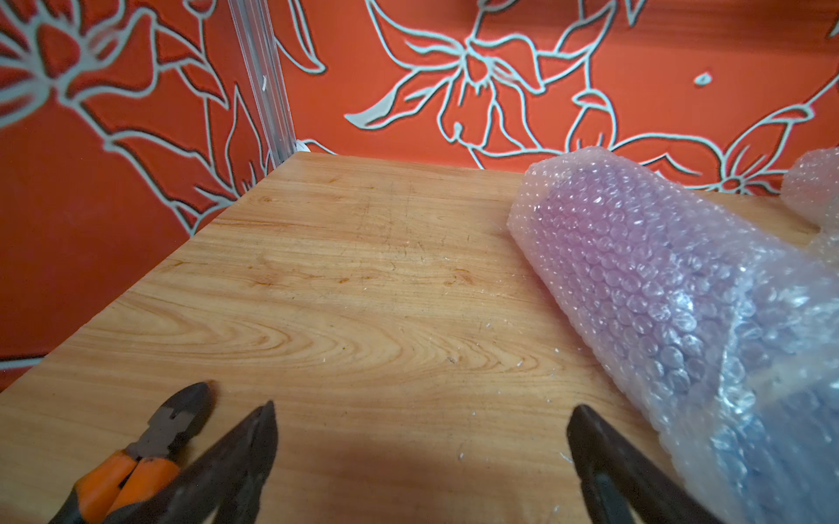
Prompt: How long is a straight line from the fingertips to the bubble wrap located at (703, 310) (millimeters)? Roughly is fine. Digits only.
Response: 149

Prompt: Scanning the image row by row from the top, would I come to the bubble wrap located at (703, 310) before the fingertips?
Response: yes

